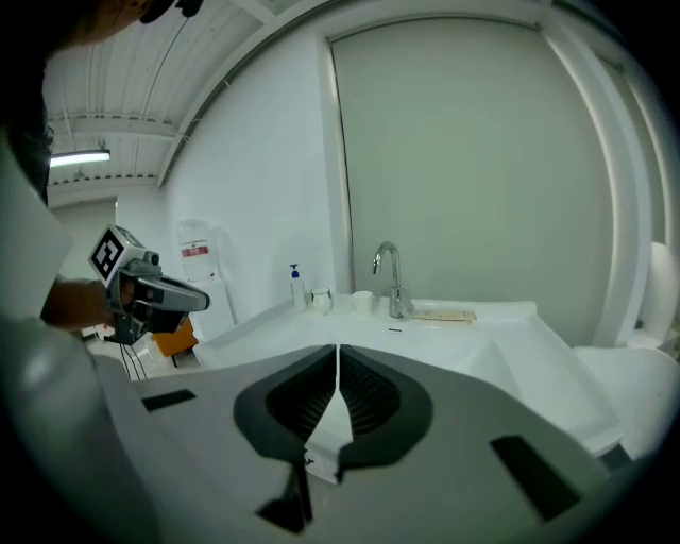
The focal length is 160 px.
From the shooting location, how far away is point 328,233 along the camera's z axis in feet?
2.149

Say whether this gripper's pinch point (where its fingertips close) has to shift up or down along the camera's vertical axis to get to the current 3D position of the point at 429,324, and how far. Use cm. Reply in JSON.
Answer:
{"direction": "down", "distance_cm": 12.7}

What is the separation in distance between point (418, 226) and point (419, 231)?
19 mm

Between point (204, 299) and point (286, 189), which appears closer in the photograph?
point (204, 299)

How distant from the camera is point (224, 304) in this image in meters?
1.095

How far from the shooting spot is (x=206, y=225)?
1.034 metres

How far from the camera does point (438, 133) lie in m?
0.512

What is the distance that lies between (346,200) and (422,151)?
0.416 m

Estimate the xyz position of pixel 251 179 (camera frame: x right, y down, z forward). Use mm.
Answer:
(-524, -528, 812)

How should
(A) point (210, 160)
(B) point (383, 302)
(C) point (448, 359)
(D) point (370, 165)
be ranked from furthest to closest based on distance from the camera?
1. (A) point (210, 160)
2. (D) point (370, 165)
3. (B) point (383, 302)
4. (C) point (448, 359)

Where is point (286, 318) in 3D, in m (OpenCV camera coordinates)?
(-0.212, 0.201, 0.607)

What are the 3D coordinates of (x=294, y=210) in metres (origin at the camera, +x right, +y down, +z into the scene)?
(-0.208, -0.265, 0.709)

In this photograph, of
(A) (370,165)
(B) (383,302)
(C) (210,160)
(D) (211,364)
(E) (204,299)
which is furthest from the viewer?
(C) (210,160)

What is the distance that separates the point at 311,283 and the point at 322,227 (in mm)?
260

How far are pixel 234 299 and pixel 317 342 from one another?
962mm

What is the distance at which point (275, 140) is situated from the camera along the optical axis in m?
0.687

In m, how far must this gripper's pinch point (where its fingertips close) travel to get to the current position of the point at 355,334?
0.479

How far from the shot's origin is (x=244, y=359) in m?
0.357

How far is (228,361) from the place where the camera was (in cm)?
33.4

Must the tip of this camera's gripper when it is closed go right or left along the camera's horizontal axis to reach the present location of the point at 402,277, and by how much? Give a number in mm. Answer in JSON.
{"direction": "right", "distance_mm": 299}

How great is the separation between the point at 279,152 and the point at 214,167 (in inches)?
33.62

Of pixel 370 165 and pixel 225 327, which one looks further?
pixel 225 327

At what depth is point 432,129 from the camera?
516 mm

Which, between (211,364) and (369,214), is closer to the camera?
(211,364)

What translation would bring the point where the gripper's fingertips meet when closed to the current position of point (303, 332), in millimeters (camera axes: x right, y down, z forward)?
(-118, 169, 420)

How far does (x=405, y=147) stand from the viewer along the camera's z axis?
590 mm

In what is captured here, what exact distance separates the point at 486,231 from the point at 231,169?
1.522 m
